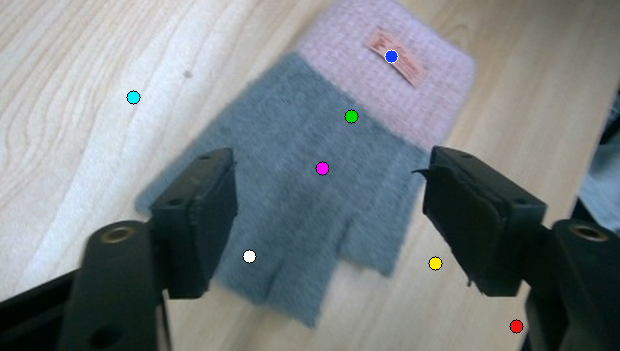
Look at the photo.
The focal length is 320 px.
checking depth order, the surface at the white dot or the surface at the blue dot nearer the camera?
surface at the white dot

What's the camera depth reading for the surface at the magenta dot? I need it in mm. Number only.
162

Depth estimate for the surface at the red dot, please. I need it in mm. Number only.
181

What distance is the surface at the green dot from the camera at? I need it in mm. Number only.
174

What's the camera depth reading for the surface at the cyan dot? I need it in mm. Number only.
158

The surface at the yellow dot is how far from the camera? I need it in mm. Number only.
176

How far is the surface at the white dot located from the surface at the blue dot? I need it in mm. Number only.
140

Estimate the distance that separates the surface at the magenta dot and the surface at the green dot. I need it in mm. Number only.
35

